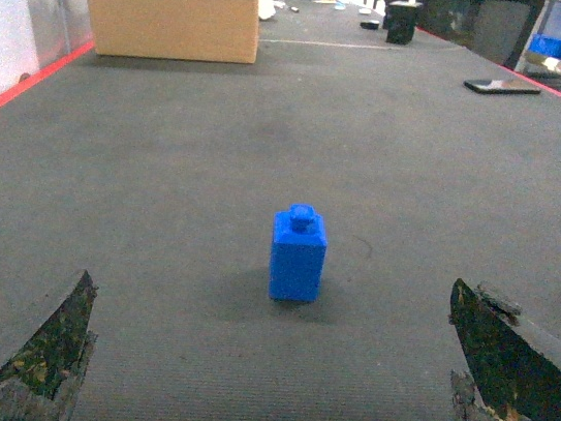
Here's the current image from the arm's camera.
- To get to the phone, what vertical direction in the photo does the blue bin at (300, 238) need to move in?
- up
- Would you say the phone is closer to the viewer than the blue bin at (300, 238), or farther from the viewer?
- farther
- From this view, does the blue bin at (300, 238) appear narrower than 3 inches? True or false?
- true
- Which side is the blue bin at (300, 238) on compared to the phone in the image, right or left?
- left
